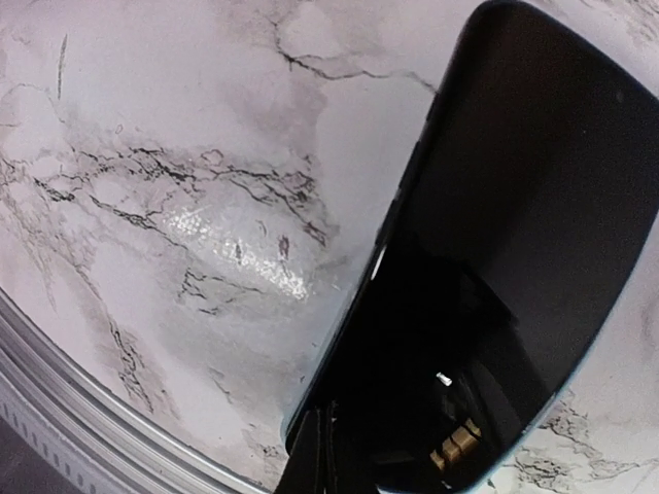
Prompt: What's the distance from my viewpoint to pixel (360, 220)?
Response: 10.0 cm

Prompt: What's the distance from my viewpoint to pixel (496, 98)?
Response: 7.5 cm

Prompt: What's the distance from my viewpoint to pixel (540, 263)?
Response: 8.2 cm

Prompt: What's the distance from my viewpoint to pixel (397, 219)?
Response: 8.7 cm

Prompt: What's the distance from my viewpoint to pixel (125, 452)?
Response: 14.2 cm

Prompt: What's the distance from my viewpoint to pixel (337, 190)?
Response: 9.9 cm

